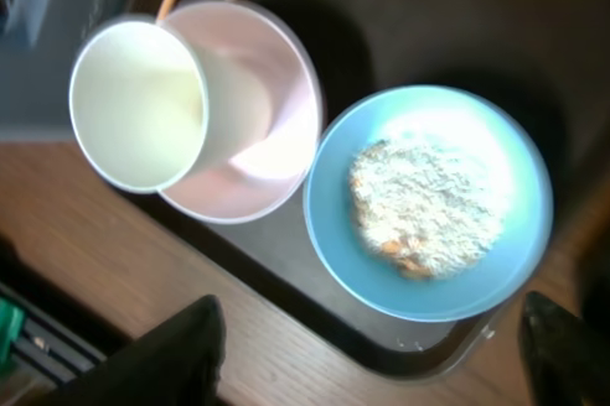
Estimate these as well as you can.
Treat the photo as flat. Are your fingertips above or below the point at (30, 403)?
In the photo, the fingertips are above the point at (30, 403).
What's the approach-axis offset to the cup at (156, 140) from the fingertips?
4.8in more.
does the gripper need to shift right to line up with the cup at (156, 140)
no
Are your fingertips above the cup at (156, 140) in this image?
No.
